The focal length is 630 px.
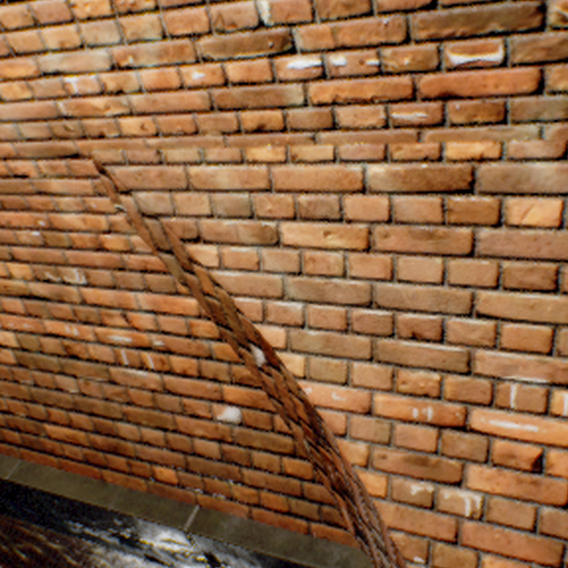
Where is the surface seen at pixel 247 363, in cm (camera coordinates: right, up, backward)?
(-14, -33, -253)

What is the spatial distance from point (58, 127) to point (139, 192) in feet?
1.20

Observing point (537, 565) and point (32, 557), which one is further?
point (32, 557)

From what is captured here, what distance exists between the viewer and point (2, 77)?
224cm

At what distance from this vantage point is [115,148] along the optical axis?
7.34 ft

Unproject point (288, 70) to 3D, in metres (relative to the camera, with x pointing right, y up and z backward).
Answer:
(0.02, 0.58, -1.78)

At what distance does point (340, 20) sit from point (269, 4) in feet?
0.64

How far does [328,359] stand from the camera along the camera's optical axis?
2.12 m

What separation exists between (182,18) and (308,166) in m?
0.54

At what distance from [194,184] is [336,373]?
79 centimetres

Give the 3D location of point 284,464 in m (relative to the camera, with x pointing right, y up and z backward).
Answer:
(0.01, -0.80, -2.73)

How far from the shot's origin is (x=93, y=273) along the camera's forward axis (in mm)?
2679

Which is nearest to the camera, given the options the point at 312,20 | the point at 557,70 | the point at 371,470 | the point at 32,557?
the point at 557,70

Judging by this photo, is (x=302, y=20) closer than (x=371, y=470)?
Yes

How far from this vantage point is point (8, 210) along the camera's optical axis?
8.83ft

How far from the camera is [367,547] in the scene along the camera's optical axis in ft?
8.54

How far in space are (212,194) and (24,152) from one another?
83 cm

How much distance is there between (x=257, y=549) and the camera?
289cm

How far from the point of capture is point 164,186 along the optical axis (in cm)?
220

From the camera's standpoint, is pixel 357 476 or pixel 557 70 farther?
pixel 357 476

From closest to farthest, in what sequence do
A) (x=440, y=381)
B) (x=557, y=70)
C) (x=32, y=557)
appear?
1. (x=557, y=70)
2. (x=440, y=381)
3. (x=32, y=557)

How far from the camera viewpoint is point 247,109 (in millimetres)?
1915

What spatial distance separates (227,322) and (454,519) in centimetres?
107
